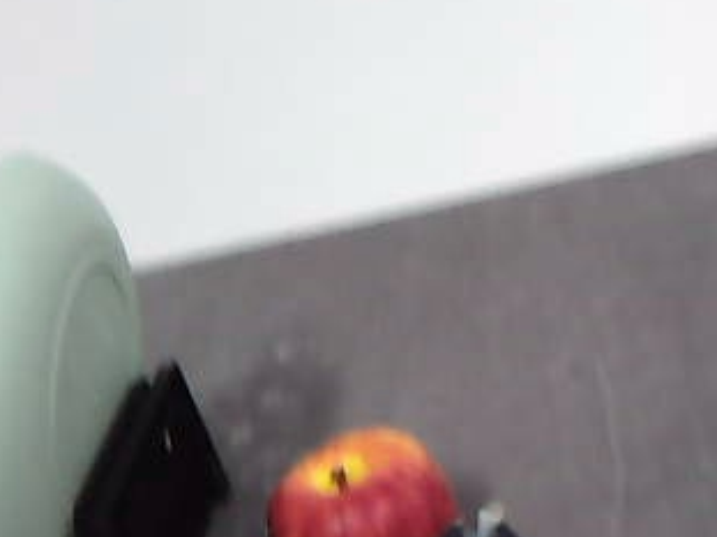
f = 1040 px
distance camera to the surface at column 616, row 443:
48.0cm
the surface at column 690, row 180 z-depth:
72.1cm
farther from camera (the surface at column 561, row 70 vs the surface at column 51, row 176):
the surface at column 561, row 70
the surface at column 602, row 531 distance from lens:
43.1cm
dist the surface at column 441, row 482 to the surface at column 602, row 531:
7.8cm
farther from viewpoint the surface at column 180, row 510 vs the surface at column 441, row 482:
the surface at column 180, row 510
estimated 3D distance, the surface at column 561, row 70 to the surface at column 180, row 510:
43.4cm
